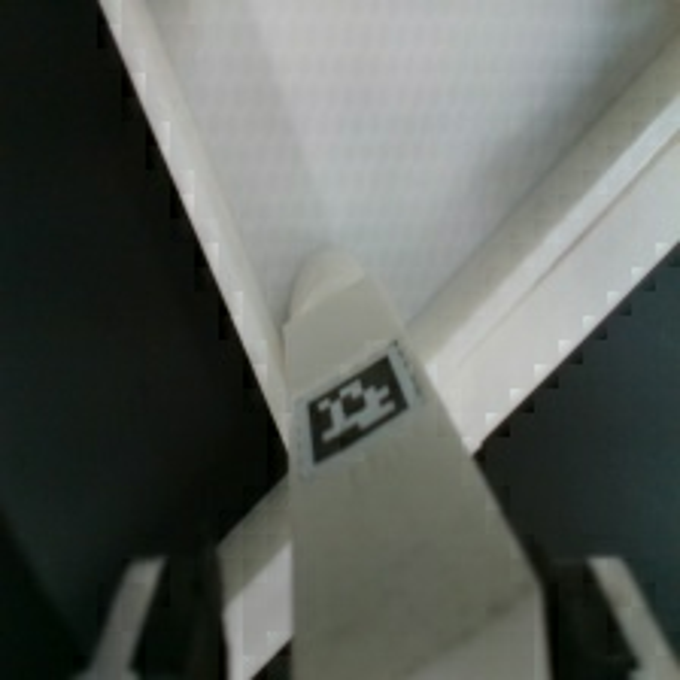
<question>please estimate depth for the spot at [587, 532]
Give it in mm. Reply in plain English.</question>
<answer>The estimated depth of the spot at [587, 532] from the camera is 228 mm.</answer>
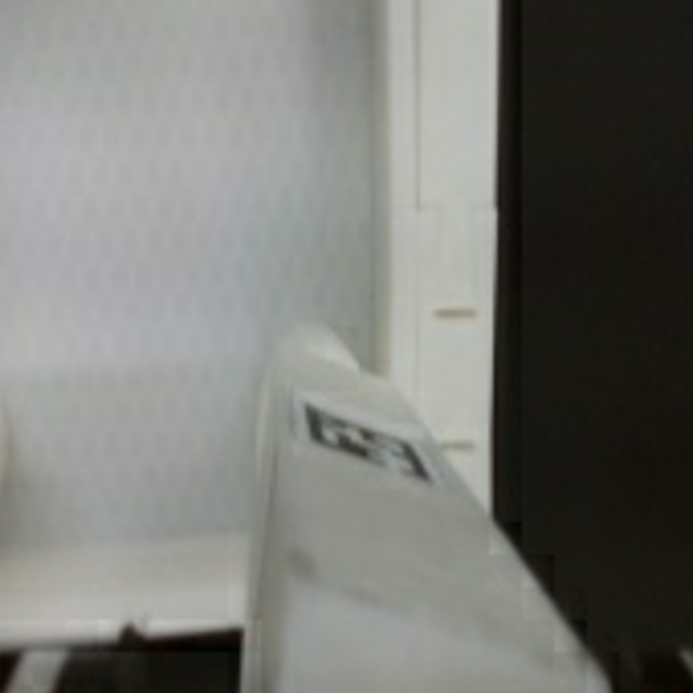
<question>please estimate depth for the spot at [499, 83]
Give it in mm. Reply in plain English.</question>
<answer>The estimated depth of the spot at [499, 83] from the camera is 192 mm.</answer>
